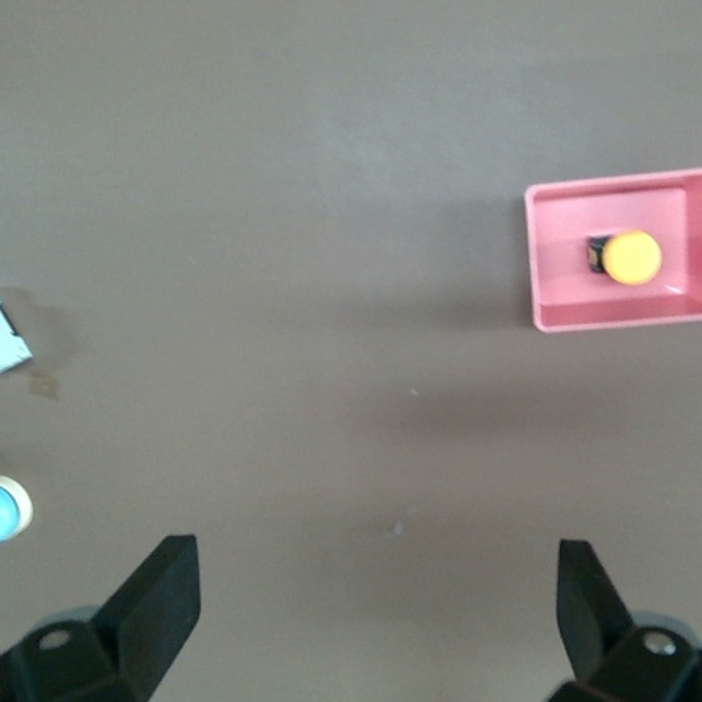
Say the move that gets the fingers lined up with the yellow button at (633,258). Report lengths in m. Approximately 0.162 m right and 0.081 m up.
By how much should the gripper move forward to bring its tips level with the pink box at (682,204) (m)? Still 0.354 m.
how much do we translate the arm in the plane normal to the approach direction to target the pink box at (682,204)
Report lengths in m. Move 0.227 m right and 0.125 m up to align with the pink box at (682,204).
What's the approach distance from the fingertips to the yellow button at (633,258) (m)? Around 0.281 m forward.
